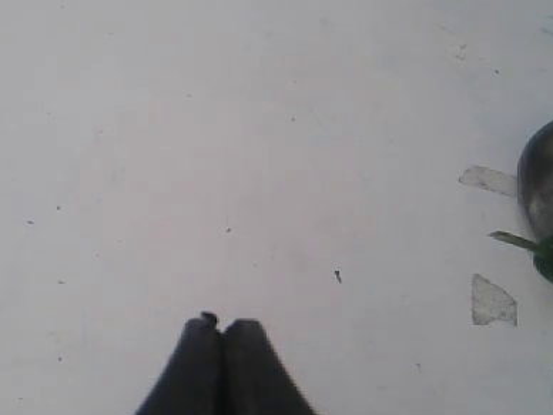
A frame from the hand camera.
What depth does the camera see the spot at pixel <515, 29> at? Use meters. Tell me briefly.
Answer: Around 0.585 meters.
What depth does the camera see the spot at pixel <26, 318> at? Use meters. Tell me briefly.
Answer: Around 0.289 meters.
What depth does the camera see the spot at pixel <60, 411> at? Use meters. Tell me briefly.
Answer: Around 0.264 meters.
What depth does the camera see the spot at pixel <167, 63> at? Use meters. Tell me briefly.
Answer: Around 0.454 meters.
What depth does the camera see the spot at pixel <315, 410> at? Use meters. Tell me briefly.
Answer: Around 0.290 meters.
What depth does the camera see the spot at pixel <441, 116> at? Use meters. Tell me briefly.
Answer: Around 0.472 meters.
